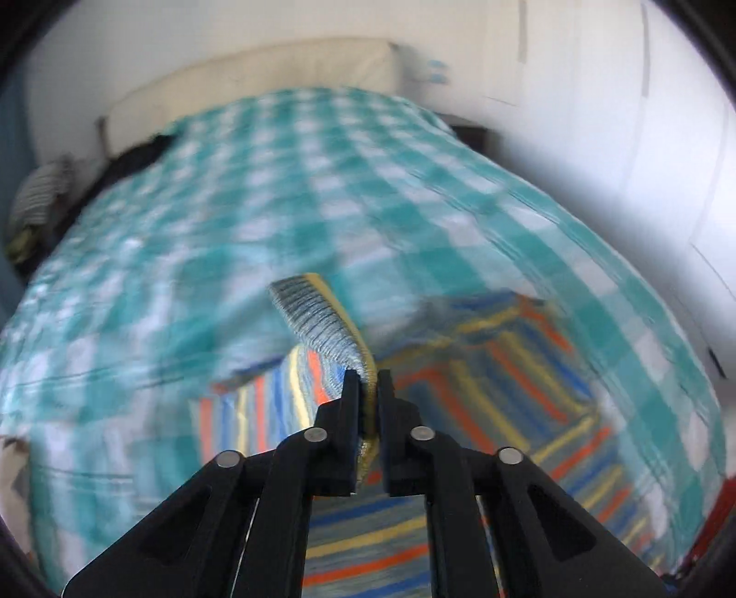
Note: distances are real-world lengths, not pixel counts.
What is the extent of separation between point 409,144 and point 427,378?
0.83 metres

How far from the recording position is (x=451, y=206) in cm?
50.5

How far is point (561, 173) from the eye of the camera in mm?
1053

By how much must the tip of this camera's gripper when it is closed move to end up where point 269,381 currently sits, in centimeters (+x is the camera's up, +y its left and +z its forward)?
(-4.2, 9.6, 14.1)

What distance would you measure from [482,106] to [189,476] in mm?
2119

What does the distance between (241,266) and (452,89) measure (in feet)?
5.73

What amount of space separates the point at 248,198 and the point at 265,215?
13.3 cm

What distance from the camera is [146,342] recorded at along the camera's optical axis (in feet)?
1.02

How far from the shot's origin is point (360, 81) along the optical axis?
1.08 metres

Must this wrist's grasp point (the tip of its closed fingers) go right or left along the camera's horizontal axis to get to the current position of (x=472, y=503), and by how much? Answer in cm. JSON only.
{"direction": "right", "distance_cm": 2.5}

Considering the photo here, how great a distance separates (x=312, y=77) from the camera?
1013 mm

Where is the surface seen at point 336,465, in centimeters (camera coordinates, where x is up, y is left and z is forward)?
(-4.5, 0.8, 7.0)

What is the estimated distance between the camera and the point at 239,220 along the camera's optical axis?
53.8 centimetres

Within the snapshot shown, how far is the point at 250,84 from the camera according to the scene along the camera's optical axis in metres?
0.94

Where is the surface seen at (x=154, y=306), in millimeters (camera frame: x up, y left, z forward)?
(-1, 330, 360)

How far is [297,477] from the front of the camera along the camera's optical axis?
0.06 meters

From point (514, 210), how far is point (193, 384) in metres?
0.61

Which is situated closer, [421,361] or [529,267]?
[421,361]

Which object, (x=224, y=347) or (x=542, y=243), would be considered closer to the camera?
(x=224, y=347)

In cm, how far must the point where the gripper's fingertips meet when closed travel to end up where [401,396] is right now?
14.8

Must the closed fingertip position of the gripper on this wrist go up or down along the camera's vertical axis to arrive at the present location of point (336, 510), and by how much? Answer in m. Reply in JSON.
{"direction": "down", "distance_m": 0.136}

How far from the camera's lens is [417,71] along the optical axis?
1224mm

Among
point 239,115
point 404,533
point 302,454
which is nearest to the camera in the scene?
point 302,454

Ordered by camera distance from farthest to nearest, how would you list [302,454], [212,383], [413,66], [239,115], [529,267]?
[413,66], [239,115], [529,267], [212,383], [302,454]

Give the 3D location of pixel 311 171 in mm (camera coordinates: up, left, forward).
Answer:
(366, 145, 705)
